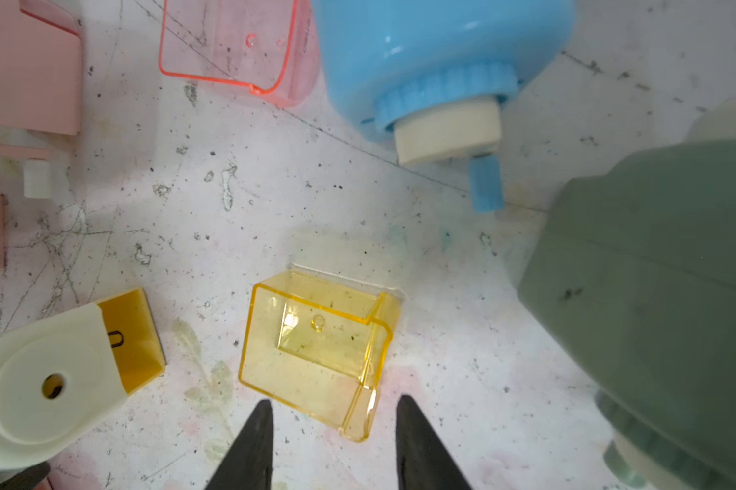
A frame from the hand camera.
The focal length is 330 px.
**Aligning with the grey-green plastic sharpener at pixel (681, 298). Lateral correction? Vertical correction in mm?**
right by 67, up by 48

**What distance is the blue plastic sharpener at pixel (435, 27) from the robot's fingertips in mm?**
94

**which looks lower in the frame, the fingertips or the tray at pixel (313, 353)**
the fingertips

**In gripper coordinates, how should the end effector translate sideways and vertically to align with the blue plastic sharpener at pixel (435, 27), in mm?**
right by 19, up by 92

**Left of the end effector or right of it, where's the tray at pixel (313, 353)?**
left

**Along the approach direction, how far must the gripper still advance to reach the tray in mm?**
60

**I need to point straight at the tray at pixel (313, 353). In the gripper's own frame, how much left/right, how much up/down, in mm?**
left by 10, down by 39

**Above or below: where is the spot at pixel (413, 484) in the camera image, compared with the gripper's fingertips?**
below

